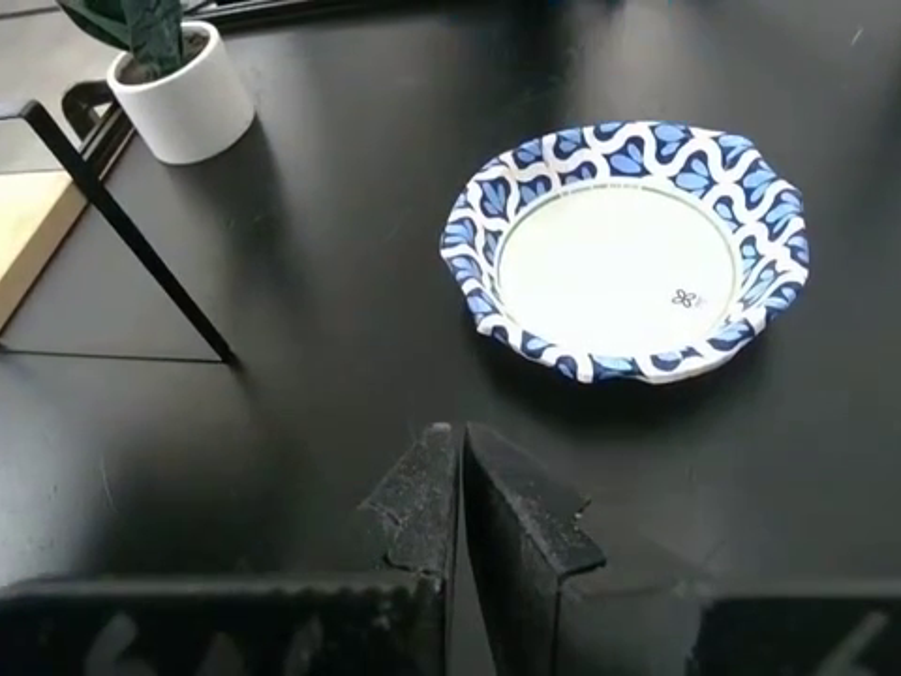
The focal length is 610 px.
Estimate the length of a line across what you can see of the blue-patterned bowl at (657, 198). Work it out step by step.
Physical size ≈ 17.1 cm
Edges: (442, 252), (808, 252)
Size in the image = 808 − 442 = 366 px
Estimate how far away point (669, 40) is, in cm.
46.4
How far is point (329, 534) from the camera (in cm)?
29.5
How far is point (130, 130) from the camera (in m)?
0.570
